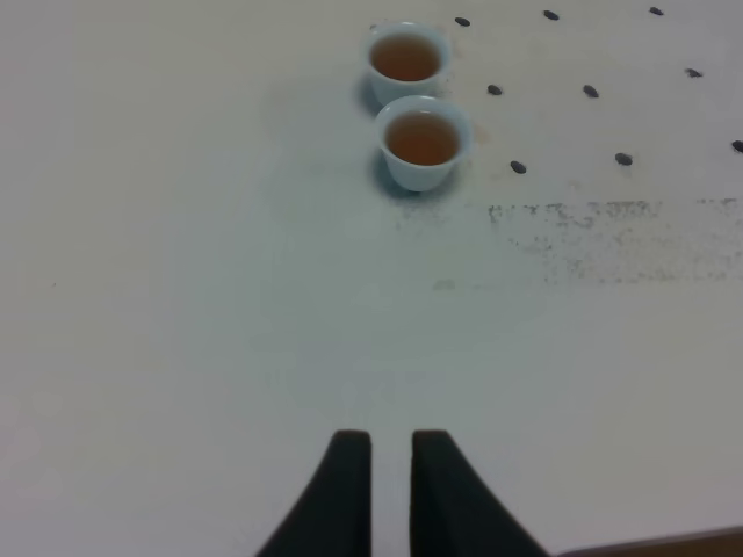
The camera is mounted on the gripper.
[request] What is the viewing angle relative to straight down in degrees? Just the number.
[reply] 34
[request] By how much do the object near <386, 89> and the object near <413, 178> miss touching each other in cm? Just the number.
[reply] 1.6
